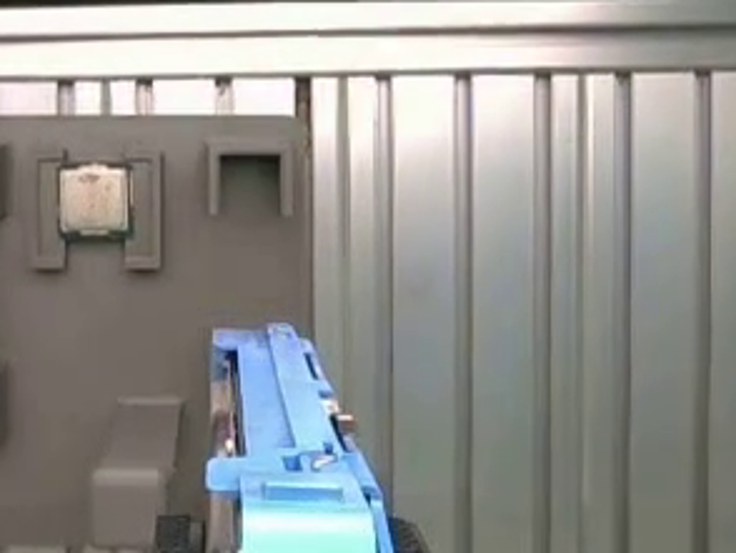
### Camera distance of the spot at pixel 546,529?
21.3 inches

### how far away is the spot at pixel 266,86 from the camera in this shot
19.4 inches

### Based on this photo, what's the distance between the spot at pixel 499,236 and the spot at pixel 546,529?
6.0 inches

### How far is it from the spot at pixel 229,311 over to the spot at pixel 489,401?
5.5 inches

